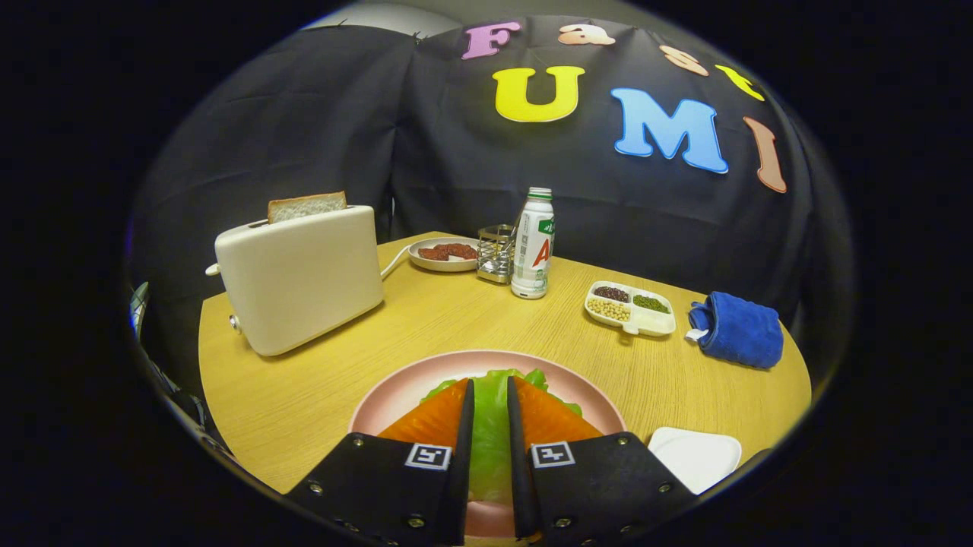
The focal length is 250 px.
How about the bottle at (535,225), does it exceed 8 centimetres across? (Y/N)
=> N
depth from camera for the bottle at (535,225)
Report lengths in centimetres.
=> 37.0 centimetres
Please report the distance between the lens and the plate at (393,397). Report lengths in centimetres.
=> 18.0 centimetres
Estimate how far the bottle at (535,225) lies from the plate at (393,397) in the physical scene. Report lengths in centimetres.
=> 32.5 centimetres
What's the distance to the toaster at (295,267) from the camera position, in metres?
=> 0.210 metres
